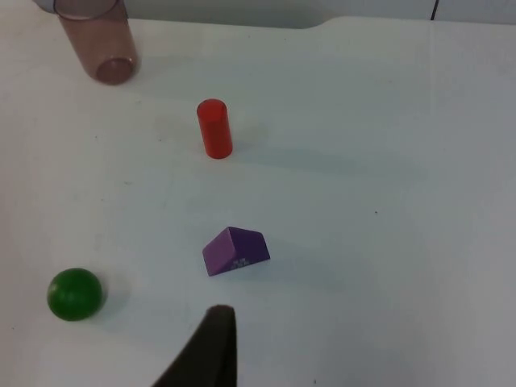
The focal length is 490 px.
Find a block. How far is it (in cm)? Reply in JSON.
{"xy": [237, 247], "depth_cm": 42.3}
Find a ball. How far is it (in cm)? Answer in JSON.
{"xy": [74, 294], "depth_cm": 40.6}
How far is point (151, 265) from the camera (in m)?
0.455
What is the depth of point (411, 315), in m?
0.417
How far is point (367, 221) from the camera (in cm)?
46.8
